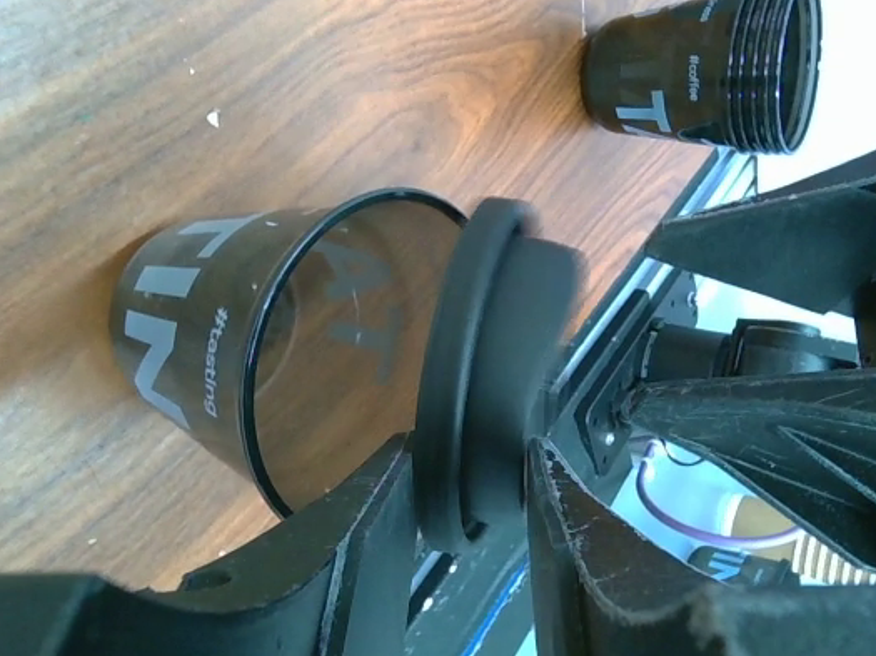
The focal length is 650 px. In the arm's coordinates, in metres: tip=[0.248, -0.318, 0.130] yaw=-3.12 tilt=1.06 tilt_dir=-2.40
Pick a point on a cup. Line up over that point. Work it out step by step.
Cup: pixel (287, 339)
Where the gripper would land: (196, 360)
Gap right in the image ~ 0.025 m
Gap up in the image ~ 0.004 m
Image right, in the arm's axes = (cos(yaw), sin(yaw)) = (cos(-3.12), sin(-3.12)) = (-1.000, -0.022)
Image up, in the arm's axes = (-sin(yaw), cos(yaw)) = (0.022, -1.000)
Move = gap right * image right + gap up * image up = 0.025 * (-1.000, -0.022) + 0.004 * (0.022, -1.000) = (-0.025, -0.005) m
Target = tip + move = (0.248, -0.318) + (-0.025, -0.005) = (0.223, -0.323) m
Length of the move = sqrt((-0.025)**2 + (-0.005)**2) = 0.025 m
Lined up already (within 0.02 m)? 0.025 >= 0.02, so no
